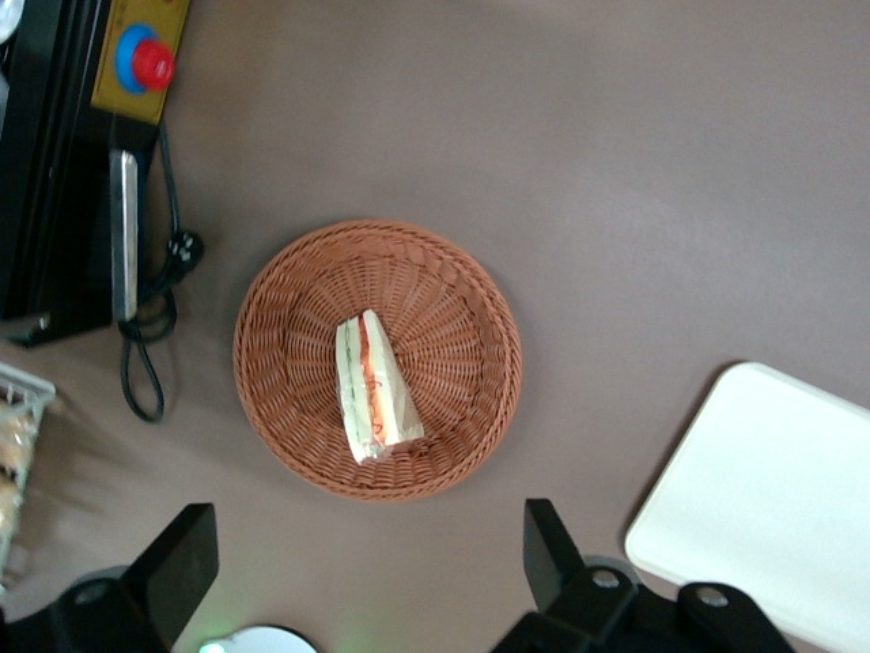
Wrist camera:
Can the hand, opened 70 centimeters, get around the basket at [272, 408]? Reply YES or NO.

YES

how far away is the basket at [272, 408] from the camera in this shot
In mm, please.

about 565 millimeters

